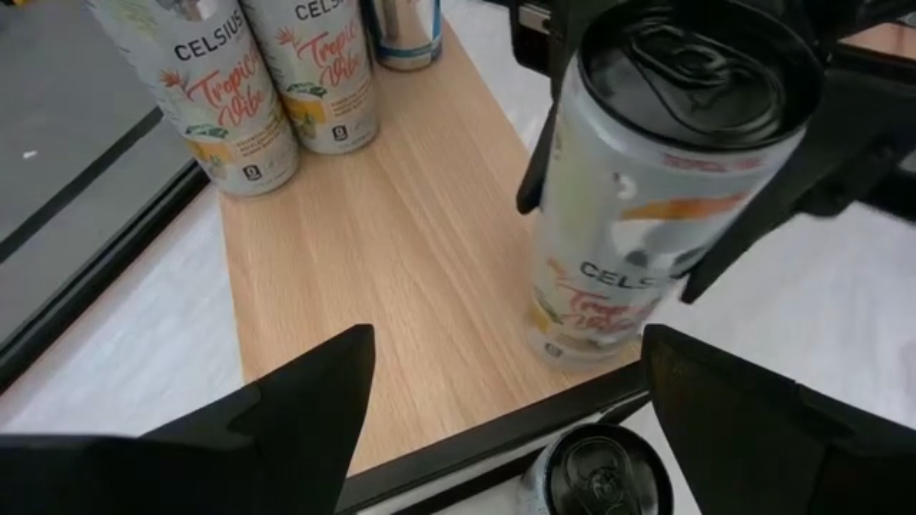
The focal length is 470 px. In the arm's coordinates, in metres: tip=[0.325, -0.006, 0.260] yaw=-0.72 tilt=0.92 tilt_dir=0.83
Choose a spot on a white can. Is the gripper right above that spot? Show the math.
White can: at (309, 35)
Spot straight below the gripper: (484, 431)
Offset right in the picture ≈ -0.084 m
Offset up in the picture ≈ 0.173 m
Picture right, in the arm's axes = (cos(yaw), sin(yaw)) = (cos(-0.72), sin(-0.72)) = (0.752, -0.659)
Picture up, in the arm's axes = (-sin(yaw), cos(yaw)) = (0.659, 0.752)
Move = offset right · picture right + offset up · picture up = -0.084 · (0.752, -0.659) + 0.173 · (0.659, 0.752) = (0.051, 0.185) m
New position = tip + move = (0.325, -0.006) + (0.051, 0.185) = (0.376, 0.179) m
Distance to move = √(0.051² + 0.185²) = 0.192 m
Lined up (within 0.02 m)? 0.192 ≥ 0.02, so no
